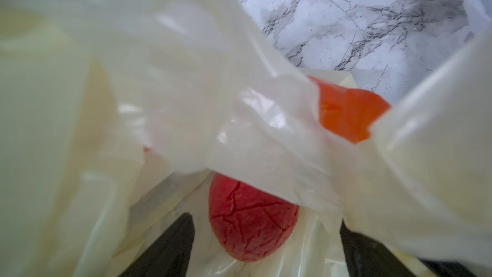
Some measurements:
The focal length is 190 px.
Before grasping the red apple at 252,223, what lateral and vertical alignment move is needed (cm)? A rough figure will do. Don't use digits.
left one centimetre / down two centimetres
